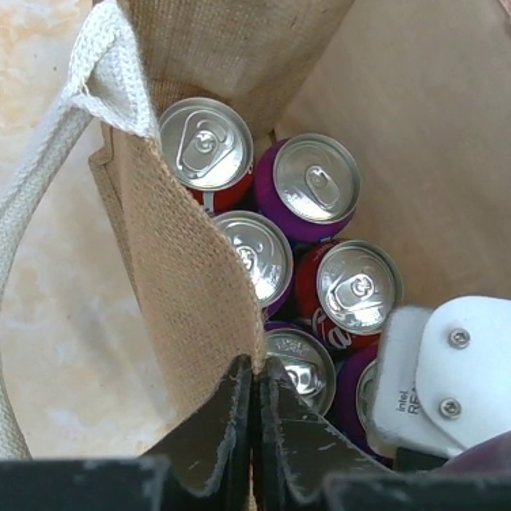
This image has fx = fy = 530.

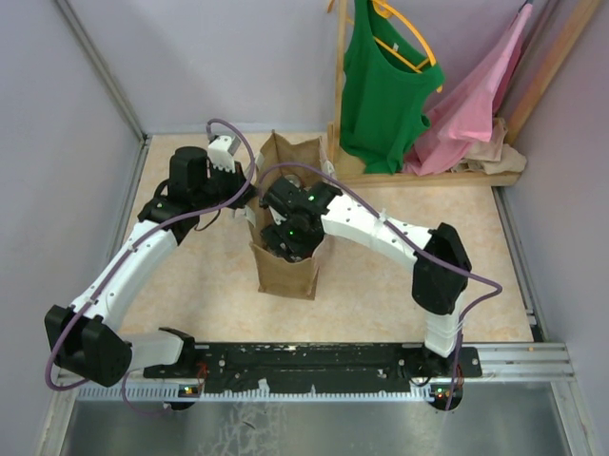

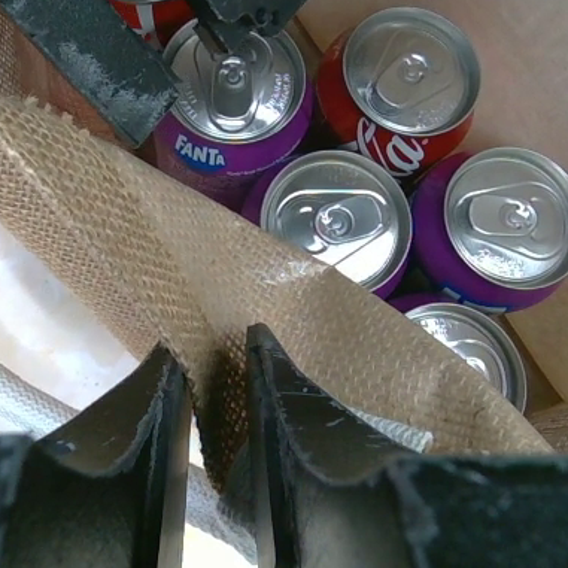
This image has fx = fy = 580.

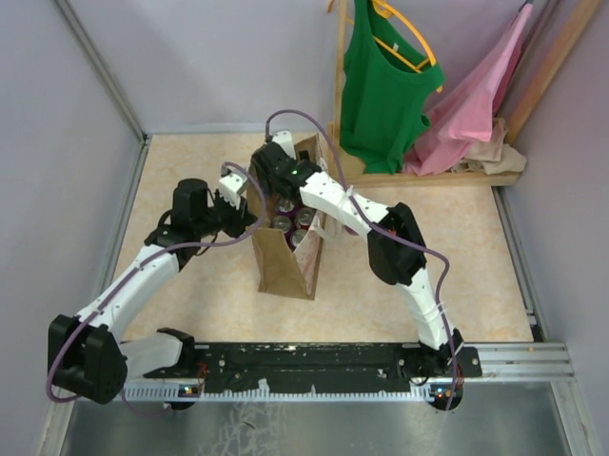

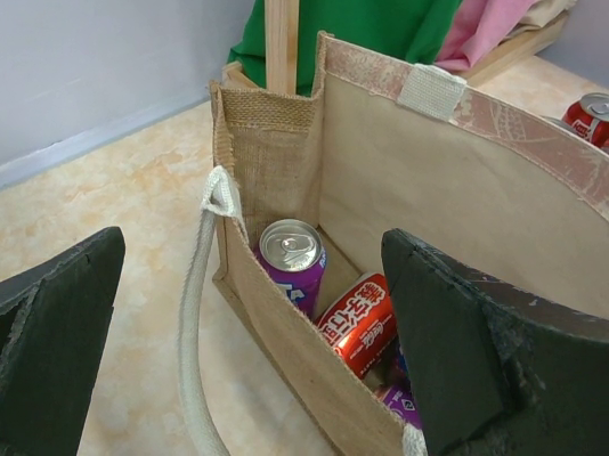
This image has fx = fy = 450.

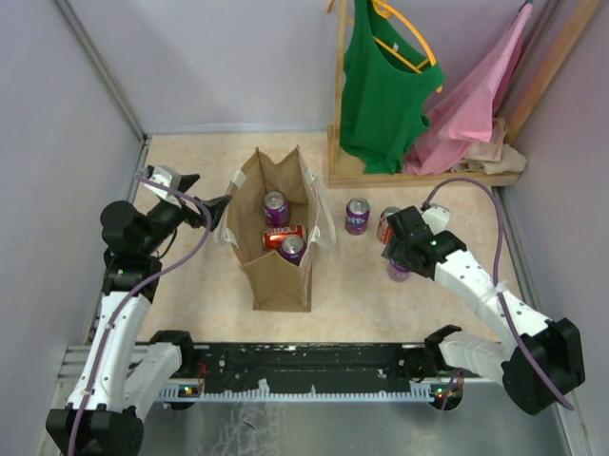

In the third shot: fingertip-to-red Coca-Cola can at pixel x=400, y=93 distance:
126 mm
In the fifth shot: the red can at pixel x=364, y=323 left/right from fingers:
right 98 mm
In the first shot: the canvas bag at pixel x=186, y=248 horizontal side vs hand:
left
